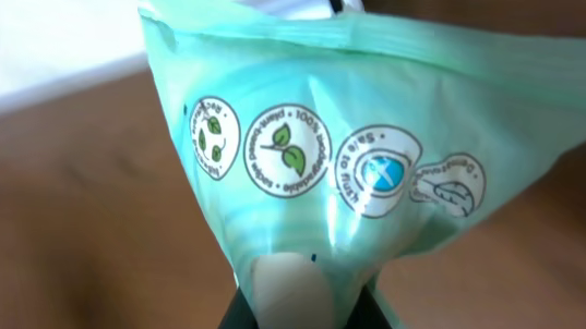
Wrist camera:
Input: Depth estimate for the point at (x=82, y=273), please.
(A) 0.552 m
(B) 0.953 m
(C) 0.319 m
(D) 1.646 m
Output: C
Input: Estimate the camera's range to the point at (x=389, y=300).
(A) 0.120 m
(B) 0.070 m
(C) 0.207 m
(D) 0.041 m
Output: C
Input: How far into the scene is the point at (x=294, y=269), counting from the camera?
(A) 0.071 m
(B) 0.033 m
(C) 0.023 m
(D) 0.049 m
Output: A
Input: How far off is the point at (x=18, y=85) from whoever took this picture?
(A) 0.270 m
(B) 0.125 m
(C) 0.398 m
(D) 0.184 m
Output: C
